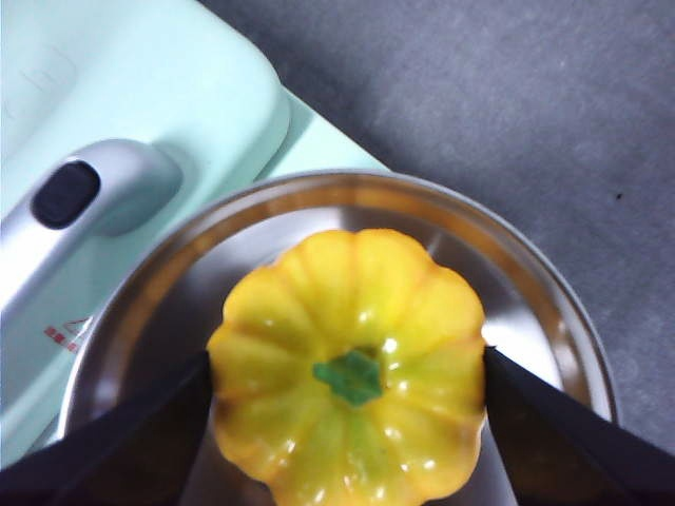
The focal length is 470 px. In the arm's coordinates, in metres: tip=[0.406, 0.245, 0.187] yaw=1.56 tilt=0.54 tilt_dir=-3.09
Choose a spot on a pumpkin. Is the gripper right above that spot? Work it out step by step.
Pumpkin: at (353, 364)
Going straight down, the gripper lands at: (349, 365)
Gap right in the picture ≈ 0.001 m
Gap up in the picture ≈ 0.001 m
Picture right, in the arm's axes = (cos(yaw), sin(yaw)) = (cos(1.56), sin(1.56)) = (0.011, 1.000)
Picture up, in the arm's axes = (-sin(yaw), cos(yaw)) = (-1.000, 0.011)
Move = gap right * picture right + gap up * picture up = 0.001 * (0.011, 1.000) + 0.001 * (-1.000, 0.011) = (-0.001, 0.001) m
Goal = tip + move = (0.406, 0.245) + (-0.001, 0.001) = (0.405, 0.246) m
Length of the move = sqrt((-0.001)^2 + 0.001^2) = 0.001 m
Lined up (within 0.02 m)? 0.001 < 0.02, so yes
